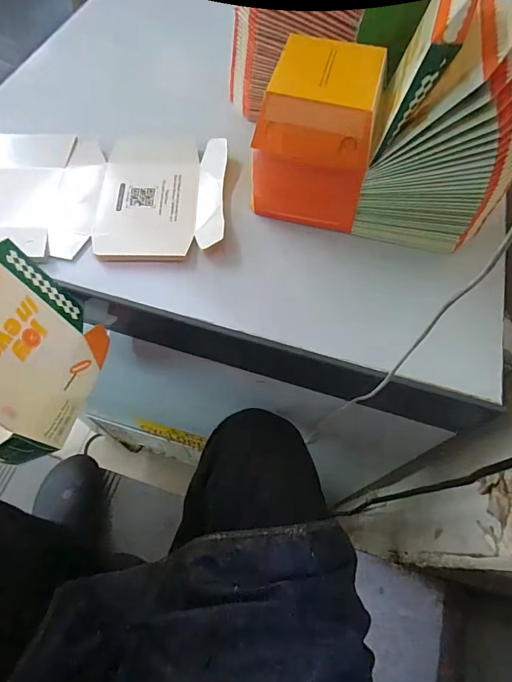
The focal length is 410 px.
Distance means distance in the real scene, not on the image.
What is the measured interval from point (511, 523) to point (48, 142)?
629mm

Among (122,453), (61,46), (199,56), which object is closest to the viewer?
(61,46)

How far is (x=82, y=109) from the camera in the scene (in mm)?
665

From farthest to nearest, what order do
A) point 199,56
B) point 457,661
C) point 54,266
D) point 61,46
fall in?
1. point 199,56
2. point 61,46
3. point 457,661
4. point 54,266

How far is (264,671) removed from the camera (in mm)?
364

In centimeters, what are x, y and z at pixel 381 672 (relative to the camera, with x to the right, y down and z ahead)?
(16.5, 43.8, 54.1)

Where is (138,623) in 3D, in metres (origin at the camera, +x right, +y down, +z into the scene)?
(-0.111, 0.266, 0.386)

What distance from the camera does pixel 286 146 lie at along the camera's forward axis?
0.368 metres

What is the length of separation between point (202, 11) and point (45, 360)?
2.383 feet

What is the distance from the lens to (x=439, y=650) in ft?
1.794

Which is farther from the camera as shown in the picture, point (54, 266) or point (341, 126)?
point (54, 266)

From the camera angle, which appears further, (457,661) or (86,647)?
(457,661)

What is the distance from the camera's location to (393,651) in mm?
553

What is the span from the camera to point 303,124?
0.349 metres

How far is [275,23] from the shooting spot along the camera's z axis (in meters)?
0.436

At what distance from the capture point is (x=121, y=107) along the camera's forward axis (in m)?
0.705

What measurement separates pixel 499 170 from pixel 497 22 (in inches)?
4.17

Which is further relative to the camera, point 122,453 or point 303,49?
point 122,453

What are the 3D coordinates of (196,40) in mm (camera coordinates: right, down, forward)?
(-108, -548, 747)

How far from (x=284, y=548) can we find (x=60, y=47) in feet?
2.519

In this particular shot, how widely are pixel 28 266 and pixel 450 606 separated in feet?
2.229

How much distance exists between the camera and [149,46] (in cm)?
71.3

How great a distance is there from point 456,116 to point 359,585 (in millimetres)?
593
